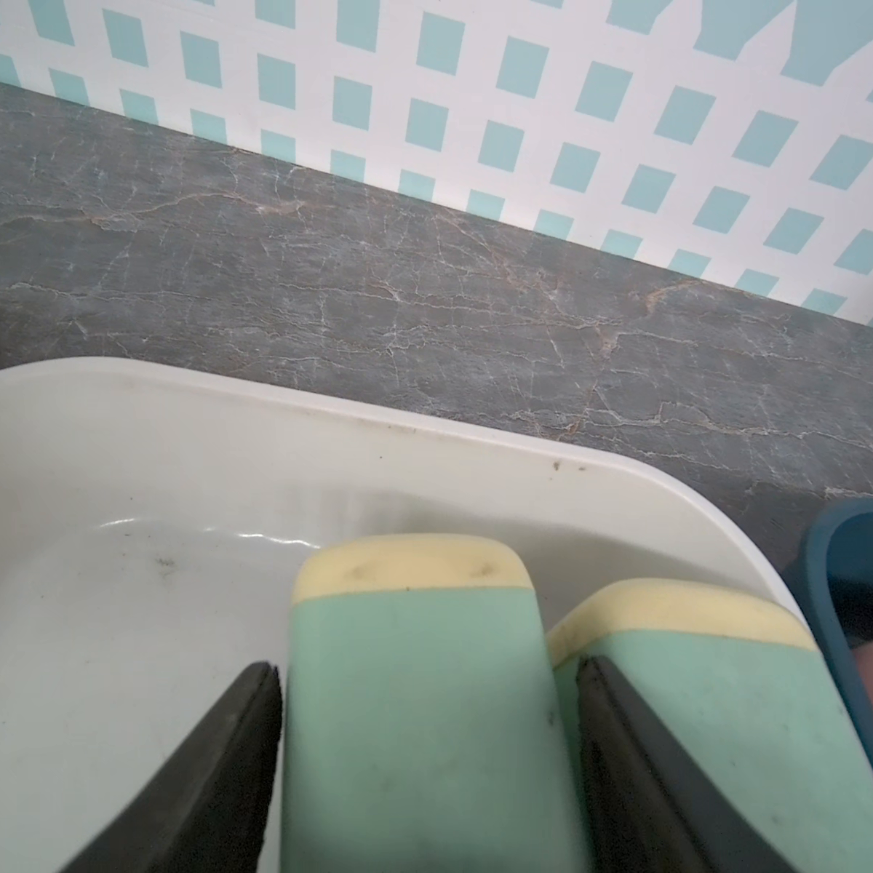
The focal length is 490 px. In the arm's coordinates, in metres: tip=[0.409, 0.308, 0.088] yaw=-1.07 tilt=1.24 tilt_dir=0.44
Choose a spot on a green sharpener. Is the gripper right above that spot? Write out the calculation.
Green sharpener: pixel (413, 748)
Where the gripper would land: (428, 701)
Error right in the picture ≈ -0.004 m
Error up in the picture ≈ -0.010 m
Picture right, in the arm's axes = (cos(yaw), sin(yaw)) = (cos(-1.07), sin(-1.07)) = (0.480, -0.877)
Picture up, in the arm's axes = (-sin(yaw), cos(yaw)) = (0.877, 0.480)
Move = error right × picture right + error up × picture up = -0.004 × (0.480, -0.877) + (-0.010) × (0.877, 0.480) = (-0.011, -0.001) m
New position = tip + move = (0.409, 0.308) + (-0.011, -0.001) = (0.398, 0.307) m
Distance to move = √((-0.011)² + (-0.001)²) = 0.011 m
Lined up (within 0.02 m)? 0.011 < 0.02, so yes
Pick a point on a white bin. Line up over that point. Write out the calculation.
White bin: pixel (116, 424)
Where the gripper would land: (428, 701)
Error right in the picture ≈ -0.095 m
Error up in the picture ≈ 0.074 m
Picture right, in the arm's axes = (cos(yaw), sin(yaw)) = (cos(-1.07), sin(-1.07)) = (0.480, -0.877)
Picture up, in the arm's axes = (-sin(yaw), cos(yaw)) = (0.877, 0.480)
Move = error right × picture right + error up × picture up = -0.095 × (0.480, -0.877) + 0.074 × (0.877, 0.480) = (0.019, 0.119) m
New position = tip + move = (0.409, 0.308) + (0.019, 0.119) = (0.428, 0.427) m
Distance to move = √(0.019² + 0.119²) = 0.121 m
Lined up to begin with (within 0.02 m)? 0.121 ≥ 0.02, so no
